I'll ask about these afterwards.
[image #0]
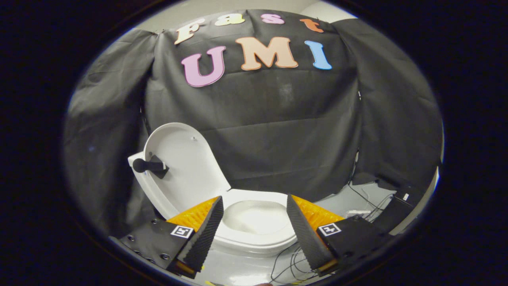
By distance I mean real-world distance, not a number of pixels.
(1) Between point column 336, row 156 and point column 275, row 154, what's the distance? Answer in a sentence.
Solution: It's about 432mm.
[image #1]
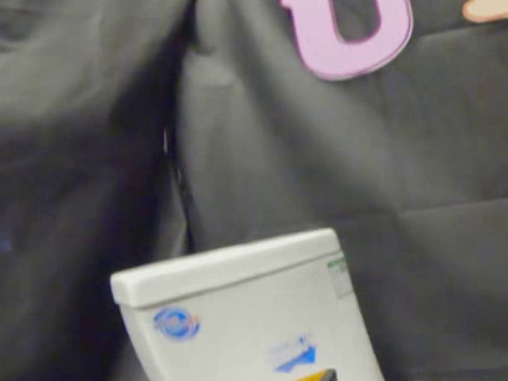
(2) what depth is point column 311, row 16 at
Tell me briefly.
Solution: Roughly 837mm.
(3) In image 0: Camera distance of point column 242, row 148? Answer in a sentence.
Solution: I'd say 756mm.
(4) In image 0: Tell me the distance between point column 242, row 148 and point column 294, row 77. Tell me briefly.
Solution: Looks like 578mm.
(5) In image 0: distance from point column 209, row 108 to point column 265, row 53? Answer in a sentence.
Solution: I'd say 507mm.
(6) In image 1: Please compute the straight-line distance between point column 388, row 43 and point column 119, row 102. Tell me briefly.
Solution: Looks like 612mm.
